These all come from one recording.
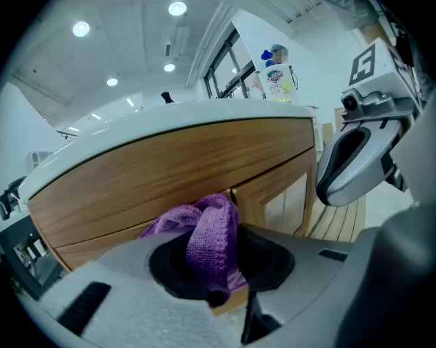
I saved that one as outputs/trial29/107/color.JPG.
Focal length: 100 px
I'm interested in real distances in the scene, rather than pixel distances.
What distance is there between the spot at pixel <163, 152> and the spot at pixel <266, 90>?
318mm

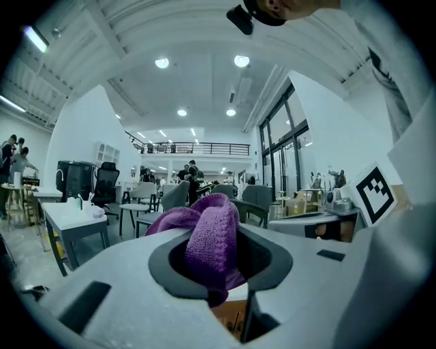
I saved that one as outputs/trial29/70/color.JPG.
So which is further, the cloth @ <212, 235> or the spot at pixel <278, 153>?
the spot at pixel <278, 153>

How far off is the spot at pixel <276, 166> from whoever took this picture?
4246mm

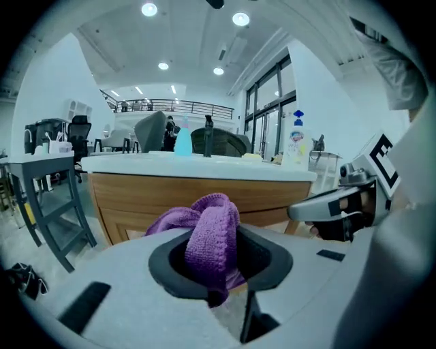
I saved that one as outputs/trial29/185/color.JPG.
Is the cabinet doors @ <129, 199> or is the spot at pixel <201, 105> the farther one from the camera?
the spot at pixel <201, 105>

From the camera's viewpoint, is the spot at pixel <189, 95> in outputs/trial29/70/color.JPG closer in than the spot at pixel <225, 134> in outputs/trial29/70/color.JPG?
yes

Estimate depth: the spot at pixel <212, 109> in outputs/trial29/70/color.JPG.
5111mm

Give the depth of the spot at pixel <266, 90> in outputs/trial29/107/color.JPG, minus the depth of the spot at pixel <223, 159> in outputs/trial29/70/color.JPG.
-5885mm

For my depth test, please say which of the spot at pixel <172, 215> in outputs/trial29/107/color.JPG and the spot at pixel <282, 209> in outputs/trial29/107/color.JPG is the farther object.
the spot at pixel <282, 209> in outputs/trial29/107/color.JPG

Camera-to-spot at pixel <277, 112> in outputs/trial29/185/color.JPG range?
3128mm

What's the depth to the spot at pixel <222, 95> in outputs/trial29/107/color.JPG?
3889mm

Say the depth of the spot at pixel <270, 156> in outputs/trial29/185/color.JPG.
3579mm

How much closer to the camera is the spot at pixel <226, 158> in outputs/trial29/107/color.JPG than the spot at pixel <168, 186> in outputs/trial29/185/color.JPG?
57mm

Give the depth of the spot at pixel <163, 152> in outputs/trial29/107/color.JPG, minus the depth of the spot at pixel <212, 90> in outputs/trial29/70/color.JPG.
-3933mm

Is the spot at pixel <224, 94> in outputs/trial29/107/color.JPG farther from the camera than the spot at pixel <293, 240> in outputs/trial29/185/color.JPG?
yes

